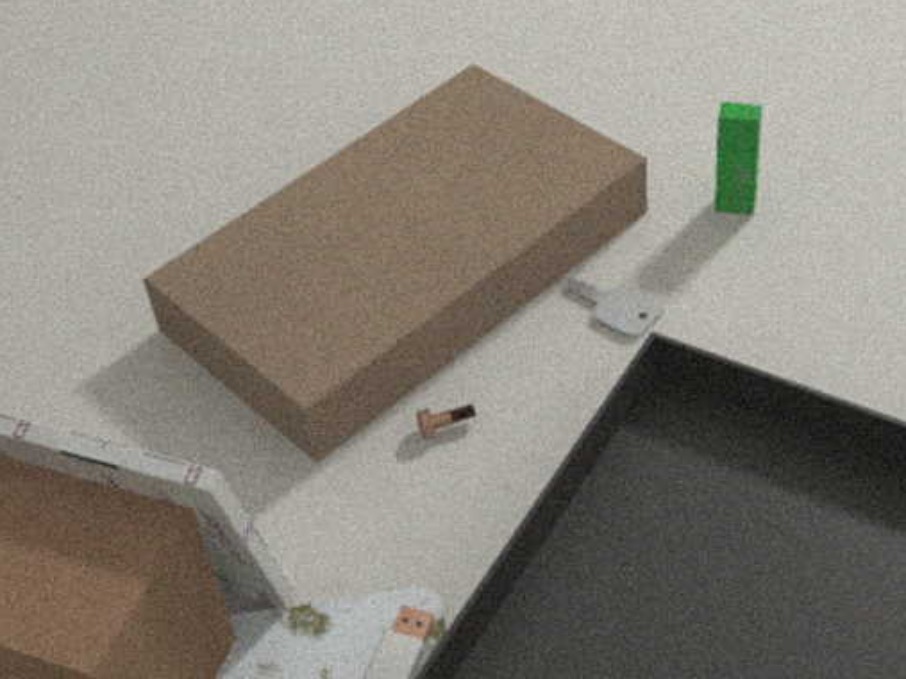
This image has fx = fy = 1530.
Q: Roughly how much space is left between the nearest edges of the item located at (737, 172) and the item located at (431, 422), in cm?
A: Roughly 15.2 centimeters.
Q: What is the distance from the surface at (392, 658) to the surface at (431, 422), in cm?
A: Roughly 10.4 centimeters.
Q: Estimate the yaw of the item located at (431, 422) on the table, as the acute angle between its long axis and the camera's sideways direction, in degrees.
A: Roughly 18°.
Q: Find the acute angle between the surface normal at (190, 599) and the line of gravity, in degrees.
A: Roughly 90°.
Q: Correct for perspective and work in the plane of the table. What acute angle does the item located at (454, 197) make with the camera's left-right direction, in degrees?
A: Roughly 43°.
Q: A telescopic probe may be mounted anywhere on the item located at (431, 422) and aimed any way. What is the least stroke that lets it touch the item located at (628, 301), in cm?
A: Roughly 6.9 centimeters.
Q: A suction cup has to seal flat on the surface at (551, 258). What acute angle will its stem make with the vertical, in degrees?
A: Roughly 90°.
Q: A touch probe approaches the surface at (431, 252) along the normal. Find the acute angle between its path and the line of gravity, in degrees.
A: Roughly 0°.
